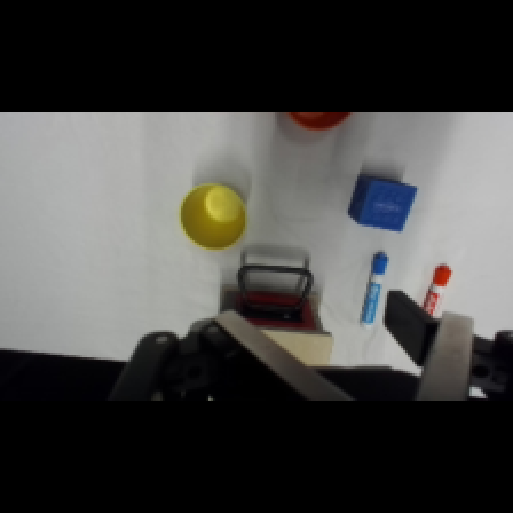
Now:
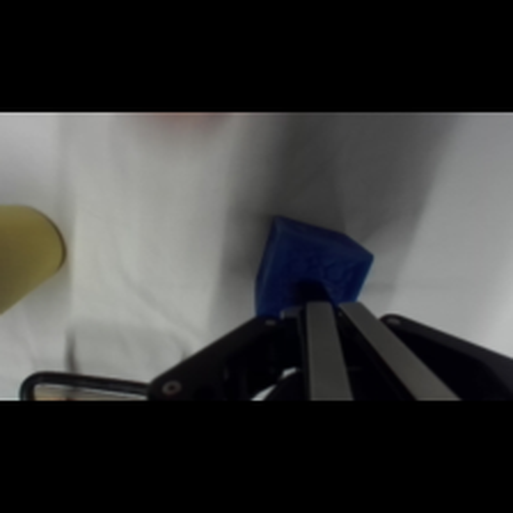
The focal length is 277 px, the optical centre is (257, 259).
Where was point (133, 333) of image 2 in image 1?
[279, 248]
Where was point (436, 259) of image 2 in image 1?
[451, 188]
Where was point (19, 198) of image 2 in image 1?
[222, 179]
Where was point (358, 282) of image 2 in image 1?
[410, 199]
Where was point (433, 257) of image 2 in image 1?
[449, 186]
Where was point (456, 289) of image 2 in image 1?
[464, 204]
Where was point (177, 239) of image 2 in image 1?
[305, 192]
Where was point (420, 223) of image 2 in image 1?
[440, 168]
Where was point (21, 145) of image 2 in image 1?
[225, 151]
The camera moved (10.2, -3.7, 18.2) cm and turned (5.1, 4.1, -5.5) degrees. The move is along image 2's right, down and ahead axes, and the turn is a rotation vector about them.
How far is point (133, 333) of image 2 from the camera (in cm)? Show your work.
Match in image 1: (279, 248)
Lens distortion: small
With the camera's turn undone = (279, 248) rotated by (-5.1, -4.1, 5.5) degrees = (259, 274)
Disparity in x = 259 - 133 = 126 px
Pixels from centre = 259 - 257 = 2 px
Depth = (focal length * move right - pixels from centre * move ahead) / disparity = (277 * 10.2 - 2 * 18.2) / 126 = (2825.4 - 36.4) / 126 = 2789 / 126 = 22.1 cm
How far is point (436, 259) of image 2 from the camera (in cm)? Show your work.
Match in image 1: (451, 188)
Lens distortion: small
With the camera's turn undone = (451, 188) rotated by (-5.1, -4.1, 5.5) degrees = (425, 233)
Disparity in y = 233 - 259 = -26 px
Pixels from centre = 233 - 259 = -26 px
Depth = (focal length * move down - pixels from centre * move ahead) / disparity = (277 * (-3.7) - (-26) * 18.2) / (-26) = (-1024.9 - (-473.2)) / (-26) = -551.7 / (-26) = 21.2 cm
